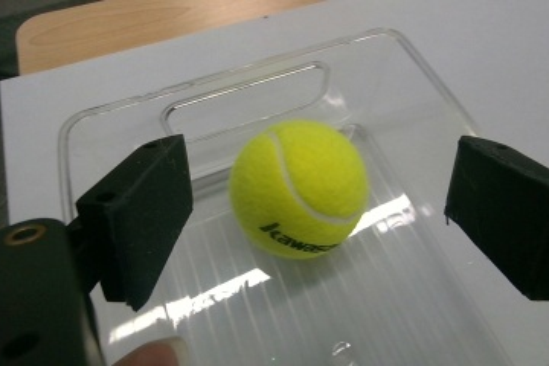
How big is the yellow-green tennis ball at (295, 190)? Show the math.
Physical size ≈ 6.5 cm
Edges: (242, 226), (356, 150)
Apparent size = √((356 - 242)² + (226 - 150)²) = 137 px
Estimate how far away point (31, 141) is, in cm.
21.9
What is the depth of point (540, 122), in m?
0.234
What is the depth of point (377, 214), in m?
0.196
